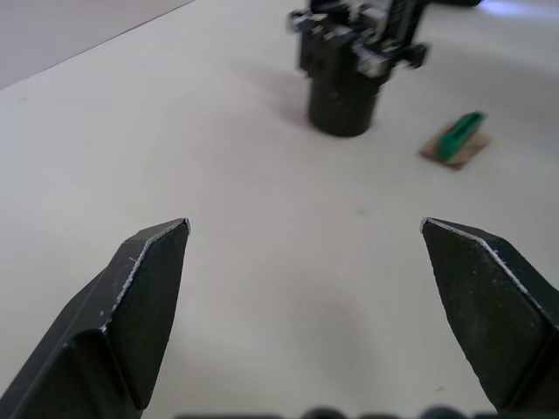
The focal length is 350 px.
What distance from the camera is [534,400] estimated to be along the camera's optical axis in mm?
61

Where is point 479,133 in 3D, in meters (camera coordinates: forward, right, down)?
(0.237, 0.139, -0.051)

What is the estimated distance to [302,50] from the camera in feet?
0.70

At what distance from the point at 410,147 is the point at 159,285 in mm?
200

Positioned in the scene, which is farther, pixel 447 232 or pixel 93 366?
pixel 447 232

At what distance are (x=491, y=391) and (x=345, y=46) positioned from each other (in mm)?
174

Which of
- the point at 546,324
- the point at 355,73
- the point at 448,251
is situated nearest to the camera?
the point at 546,324

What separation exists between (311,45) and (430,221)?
0.15m

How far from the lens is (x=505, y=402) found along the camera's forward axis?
0.07m

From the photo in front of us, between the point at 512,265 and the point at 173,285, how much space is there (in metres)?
0.08

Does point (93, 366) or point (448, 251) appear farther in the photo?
point (448, 251)

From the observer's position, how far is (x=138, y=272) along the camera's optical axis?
67 mm

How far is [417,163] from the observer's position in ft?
0.72

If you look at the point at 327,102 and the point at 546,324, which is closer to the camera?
the point at 546,324

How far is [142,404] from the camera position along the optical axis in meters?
0.07

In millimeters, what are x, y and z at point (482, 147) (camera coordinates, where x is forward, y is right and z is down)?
(229, 136, -41)

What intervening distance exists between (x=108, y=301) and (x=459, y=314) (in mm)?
77

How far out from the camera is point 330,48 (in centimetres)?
19.2

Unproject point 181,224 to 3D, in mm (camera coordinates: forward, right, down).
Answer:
(93, -27, 5)

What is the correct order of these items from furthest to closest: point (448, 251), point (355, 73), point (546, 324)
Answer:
point (355, 73), point (448, 251), point (546, 324)

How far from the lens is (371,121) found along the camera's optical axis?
9.39 inches

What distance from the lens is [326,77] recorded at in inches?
8.20
